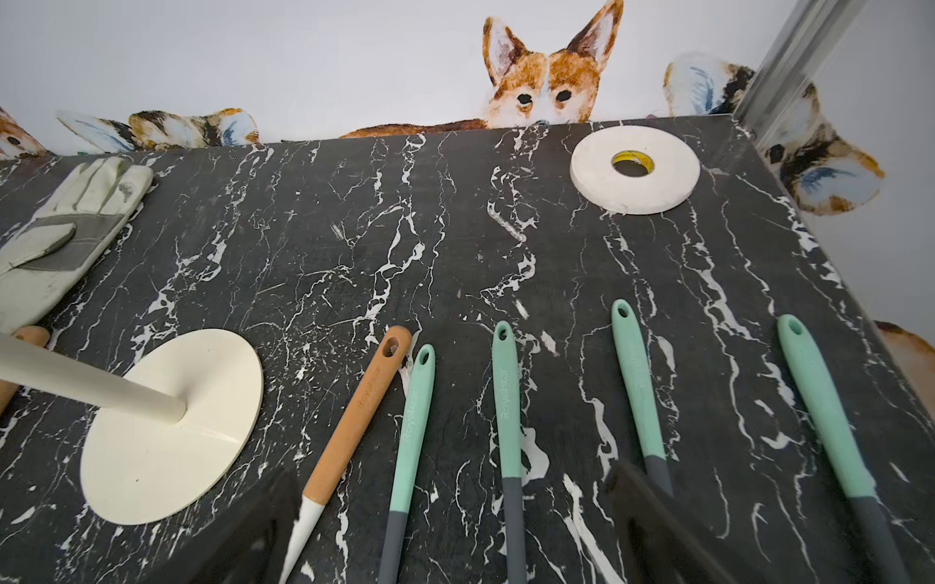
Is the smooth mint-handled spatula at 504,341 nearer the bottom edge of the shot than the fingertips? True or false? False
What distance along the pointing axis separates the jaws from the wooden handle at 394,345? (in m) 0.157
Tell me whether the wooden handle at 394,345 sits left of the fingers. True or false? True
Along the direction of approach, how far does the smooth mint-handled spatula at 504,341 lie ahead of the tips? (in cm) 14.8
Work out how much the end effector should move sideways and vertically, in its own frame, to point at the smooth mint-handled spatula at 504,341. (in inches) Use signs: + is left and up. (-1.5, -2.1)
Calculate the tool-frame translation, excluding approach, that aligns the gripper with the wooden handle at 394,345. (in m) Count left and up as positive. (0.050, -0.064)
